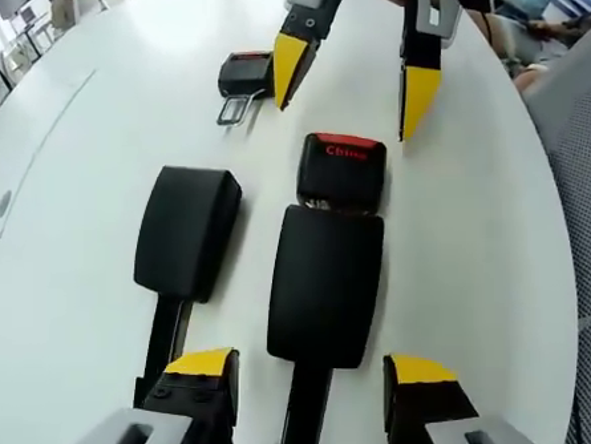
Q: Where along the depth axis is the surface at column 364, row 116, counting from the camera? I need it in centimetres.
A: 19.7
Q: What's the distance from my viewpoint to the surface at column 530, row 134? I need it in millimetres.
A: 181
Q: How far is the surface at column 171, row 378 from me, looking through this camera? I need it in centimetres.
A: 7.6
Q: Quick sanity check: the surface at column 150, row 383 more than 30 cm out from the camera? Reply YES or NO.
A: NO
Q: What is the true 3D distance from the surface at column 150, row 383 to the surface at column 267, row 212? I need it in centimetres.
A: 12.5
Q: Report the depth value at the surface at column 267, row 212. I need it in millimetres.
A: 170
